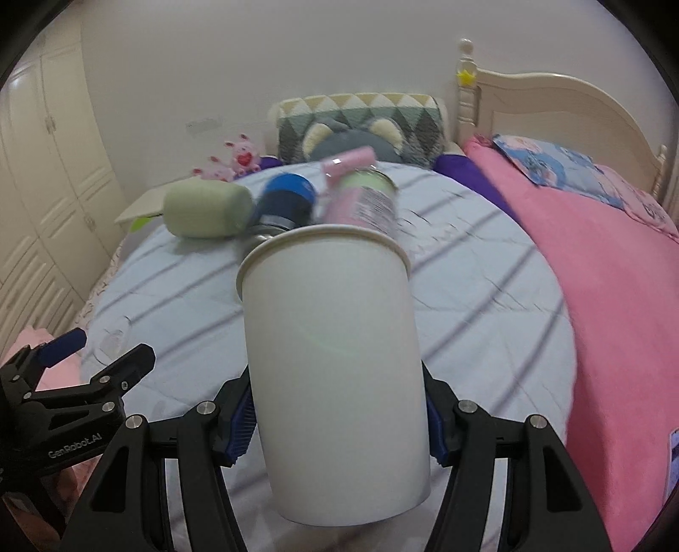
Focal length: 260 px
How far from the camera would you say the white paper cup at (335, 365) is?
6.7 centimetres
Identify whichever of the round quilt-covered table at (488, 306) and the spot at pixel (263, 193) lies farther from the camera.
The spot at pixel (263, 193)
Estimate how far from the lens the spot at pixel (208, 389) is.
16.2 centimetres
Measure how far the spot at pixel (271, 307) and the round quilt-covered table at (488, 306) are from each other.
17.7 centimetres
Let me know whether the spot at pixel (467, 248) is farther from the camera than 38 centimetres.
No
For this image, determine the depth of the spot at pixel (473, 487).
4.3 centimetres
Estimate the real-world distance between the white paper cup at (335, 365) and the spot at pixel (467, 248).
22.4 centimetres
